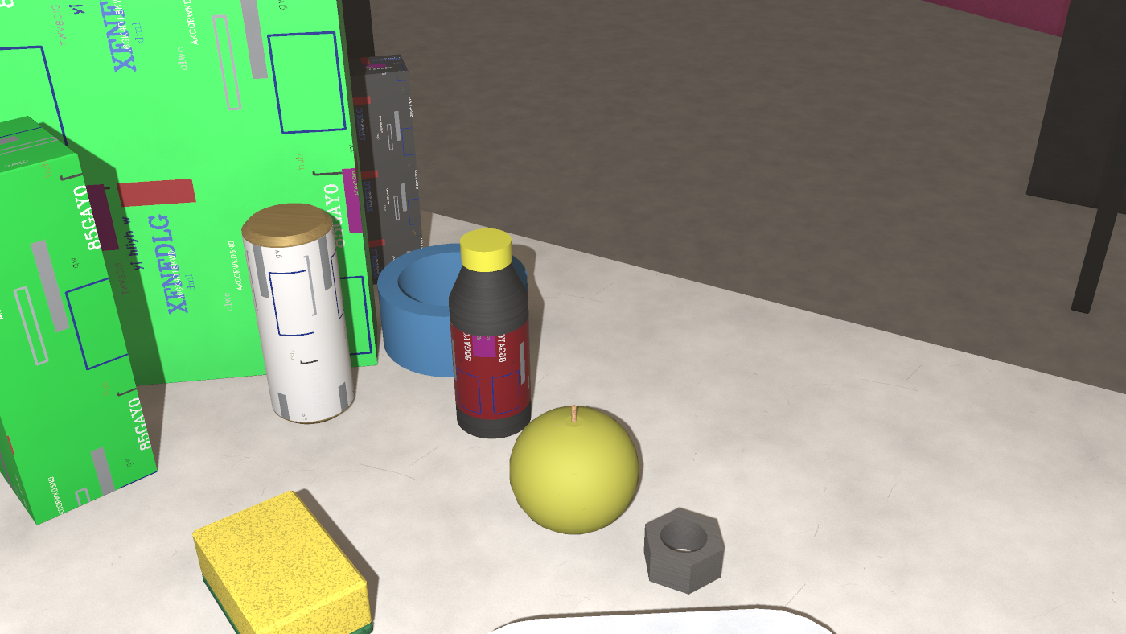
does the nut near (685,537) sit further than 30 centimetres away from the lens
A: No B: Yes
B
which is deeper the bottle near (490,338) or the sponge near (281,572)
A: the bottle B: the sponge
A
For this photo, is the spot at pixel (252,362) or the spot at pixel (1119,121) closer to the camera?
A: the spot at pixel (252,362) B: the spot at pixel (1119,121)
A
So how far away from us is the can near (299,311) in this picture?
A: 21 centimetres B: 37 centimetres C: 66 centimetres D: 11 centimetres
C
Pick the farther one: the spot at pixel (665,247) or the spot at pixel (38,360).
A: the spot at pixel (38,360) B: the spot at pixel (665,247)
B
